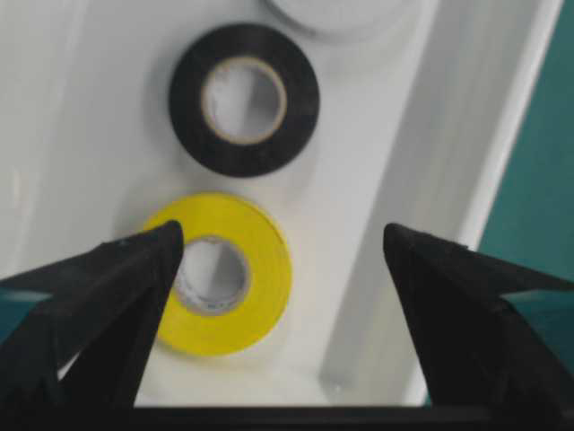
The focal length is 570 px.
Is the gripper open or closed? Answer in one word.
Open

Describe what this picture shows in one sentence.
A black two-fingered gripper is above a white tray holding a black roll of tape and a yellow roll of tape, with part of a round white object at the top edge.

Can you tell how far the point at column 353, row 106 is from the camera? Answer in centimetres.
27.0 cm

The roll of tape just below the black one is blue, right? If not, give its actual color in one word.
Yellow

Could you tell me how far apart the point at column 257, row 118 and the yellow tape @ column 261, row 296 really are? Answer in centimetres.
8.1 cm

